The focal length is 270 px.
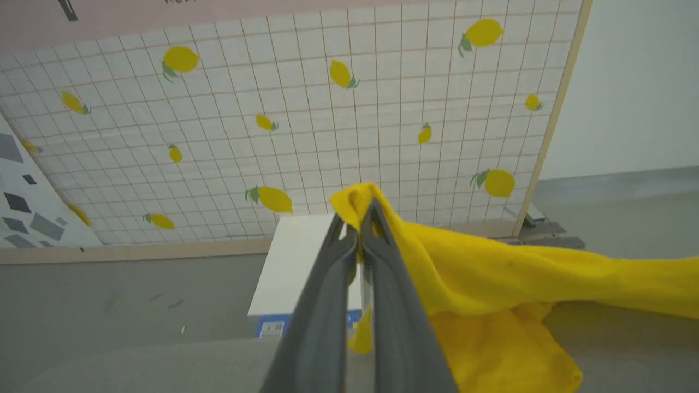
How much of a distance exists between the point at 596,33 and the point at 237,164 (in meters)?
0.971

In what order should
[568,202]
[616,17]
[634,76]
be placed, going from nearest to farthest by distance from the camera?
[616,17] → [634,76] → [568,202]

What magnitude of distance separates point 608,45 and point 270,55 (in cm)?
86.0

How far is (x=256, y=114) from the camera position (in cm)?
58.7

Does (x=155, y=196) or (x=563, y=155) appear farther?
(x=563, y=155)

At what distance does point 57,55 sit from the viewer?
1.643 ft

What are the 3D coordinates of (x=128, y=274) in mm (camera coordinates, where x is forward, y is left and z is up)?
(815, 687, -276)

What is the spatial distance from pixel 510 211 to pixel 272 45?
0.734 metres

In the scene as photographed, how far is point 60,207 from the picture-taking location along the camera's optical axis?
724 millimetres

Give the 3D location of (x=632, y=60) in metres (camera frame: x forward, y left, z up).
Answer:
(0.686, -0.779, 0.347)

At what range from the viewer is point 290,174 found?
2.212 ft

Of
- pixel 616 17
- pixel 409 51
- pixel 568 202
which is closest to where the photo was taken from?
pixel 409 51

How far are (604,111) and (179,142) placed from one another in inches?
46.33

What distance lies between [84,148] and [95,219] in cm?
25.0

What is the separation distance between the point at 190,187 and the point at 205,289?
29.0 centimetres

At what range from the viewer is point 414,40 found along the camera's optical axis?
1.680ft

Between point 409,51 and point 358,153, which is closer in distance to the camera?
point 409,51

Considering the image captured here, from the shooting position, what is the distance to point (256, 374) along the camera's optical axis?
0.755 feet

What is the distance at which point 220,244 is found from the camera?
0.811 meters

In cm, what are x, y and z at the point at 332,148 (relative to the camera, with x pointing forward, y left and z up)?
(63.7, 3.6, 9.2)

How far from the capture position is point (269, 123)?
0.600 metres

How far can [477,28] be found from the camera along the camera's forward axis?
19.79 inches
